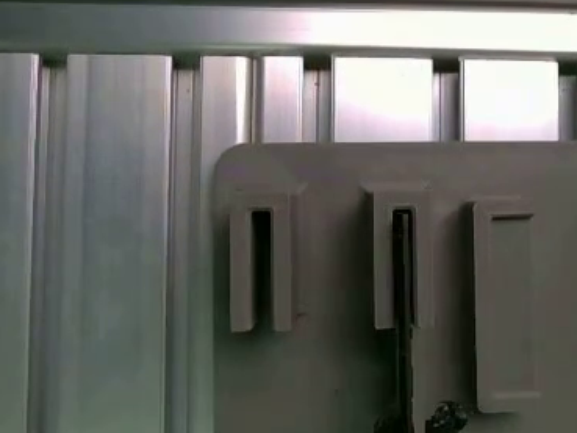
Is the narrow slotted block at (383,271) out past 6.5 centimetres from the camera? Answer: yes
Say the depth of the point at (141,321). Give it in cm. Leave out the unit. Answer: 19.0
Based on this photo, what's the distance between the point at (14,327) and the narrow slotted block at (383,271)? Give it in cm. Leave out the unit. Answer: 11.0
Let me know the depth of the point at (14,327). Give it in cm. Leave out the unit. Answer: 19.3
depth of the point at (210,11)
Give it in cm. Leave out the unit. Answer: 18.7
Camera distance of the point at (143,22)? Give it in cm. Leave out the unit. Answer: 18.8
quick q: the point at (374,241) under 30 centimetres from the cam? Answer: yes
